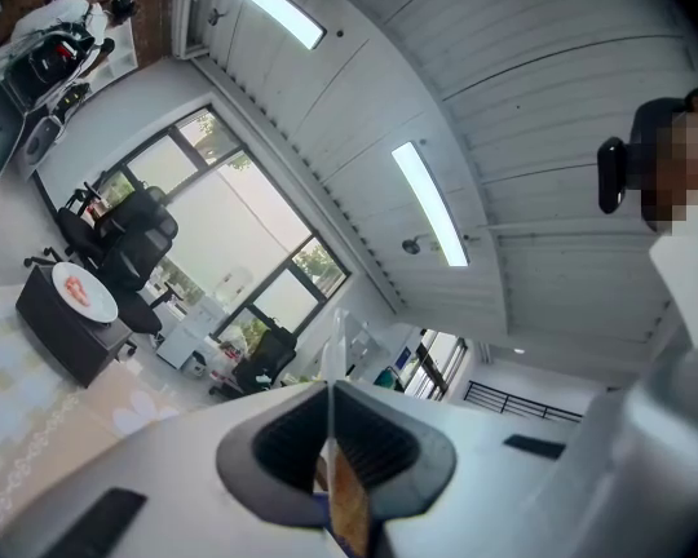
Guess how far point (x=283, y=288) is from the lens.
2.73 meters
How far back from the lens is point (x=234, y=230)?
2.37 meters
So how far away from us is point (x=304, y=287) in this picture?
2.92 meters
